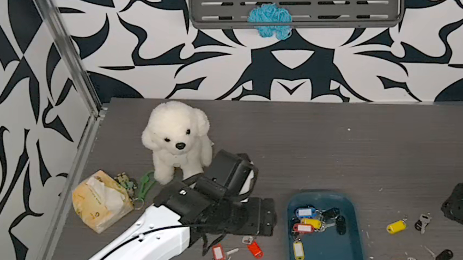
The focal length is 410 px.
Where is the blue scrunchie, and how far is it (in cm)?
(266, 12), 92.0 cm
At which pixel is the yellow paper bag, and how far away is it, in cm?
(101, 200), 95.9 cm
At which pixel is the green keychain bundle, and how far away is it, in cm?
(136, 191), 102.7 cm
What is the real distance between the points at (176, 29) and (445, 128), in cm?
79.9
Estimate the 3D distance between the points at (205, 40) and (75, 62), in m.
0.35
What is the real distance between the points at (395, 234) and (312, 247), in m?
0.20
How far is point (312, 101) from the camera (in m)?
1.26
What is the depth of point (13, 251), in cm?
89.8
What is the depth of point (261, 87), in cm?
122.4
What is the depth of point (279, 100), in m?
1.25
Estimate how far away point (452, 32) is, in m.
1.09
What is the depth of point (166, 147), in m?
0.94
